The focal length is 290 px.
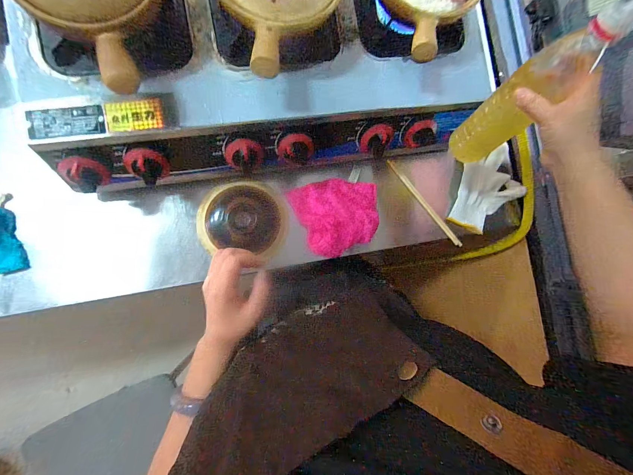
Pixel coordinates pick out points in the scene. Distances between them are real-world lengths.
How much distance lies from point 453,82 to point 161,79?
1.475 ft

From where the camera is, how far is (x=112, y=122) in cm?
38.0

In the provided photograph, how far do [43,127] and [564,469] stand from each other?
58.5 centimetres

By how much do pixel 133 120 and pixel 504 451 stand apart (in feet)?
1.644

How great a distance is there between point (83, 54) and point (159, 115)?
0.365 ft

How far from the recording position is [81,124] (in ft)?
1.227

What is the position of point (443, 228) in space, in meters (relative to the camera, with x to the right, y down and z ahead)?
(0.260, -0.018, 0.582)

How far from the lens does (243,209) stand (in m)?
0.487

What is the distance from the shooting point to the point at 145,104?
0.391 meters

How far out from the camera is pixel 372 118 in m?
0.460

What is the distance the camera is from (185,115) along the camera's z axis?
397 millimetres

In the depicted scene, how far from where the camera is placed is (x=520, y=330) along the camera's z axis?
66.6 cm

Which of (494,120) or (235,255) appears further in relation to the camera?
(494,120)

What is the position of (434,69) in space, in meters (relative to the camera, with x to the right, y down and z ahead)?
(0.196, -0.280, 0.475)

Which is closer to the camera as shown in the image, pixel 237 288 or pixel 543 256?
pixel 237 288

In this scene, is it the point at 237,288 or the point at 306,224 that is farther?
the point at 306,224

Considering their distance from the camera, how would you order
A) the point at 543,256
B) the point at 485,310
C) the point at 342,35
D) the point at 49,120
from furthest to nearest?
the point at 485,310 > the point at 543,256 > the point at 342,35 > the point at 49,120

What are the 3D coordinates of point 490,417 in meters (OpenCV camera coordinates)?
(0.103, 0.107, 0.170)

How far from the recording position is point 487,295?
2.398 feet

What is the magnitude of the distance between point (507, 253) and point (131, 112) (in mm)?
790

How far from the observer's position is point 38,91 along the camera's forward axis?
0.365 metres

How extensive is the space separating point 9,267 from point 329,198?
0.529m

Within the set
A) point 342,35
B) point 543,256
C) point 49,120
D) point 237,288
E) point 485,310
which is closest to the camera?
point 237,288
